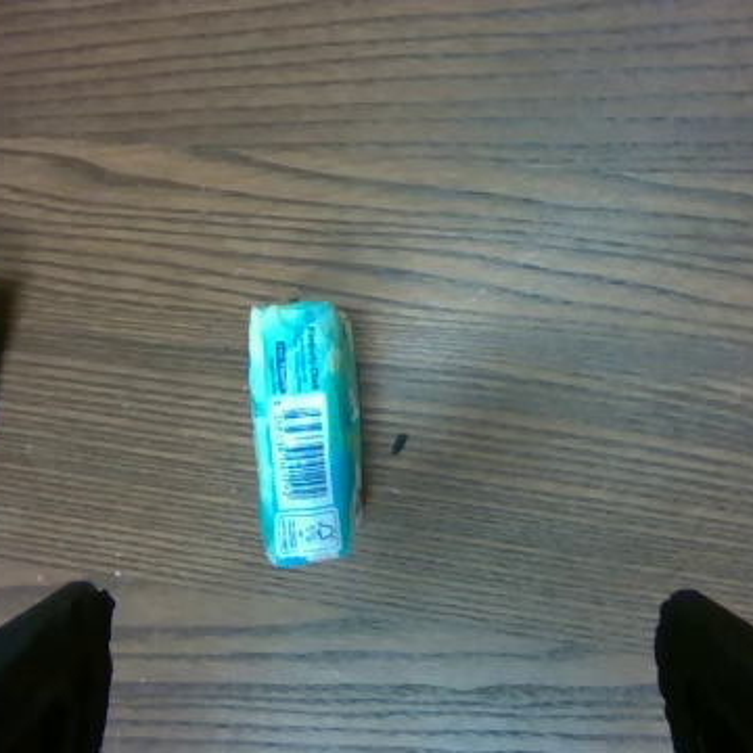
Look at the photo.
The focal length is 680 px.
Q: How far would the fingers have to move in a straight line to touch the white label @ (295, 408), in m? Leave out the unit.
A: 0.104
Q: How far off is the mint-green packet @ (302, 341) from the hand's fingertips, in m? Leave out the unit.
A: 0.110
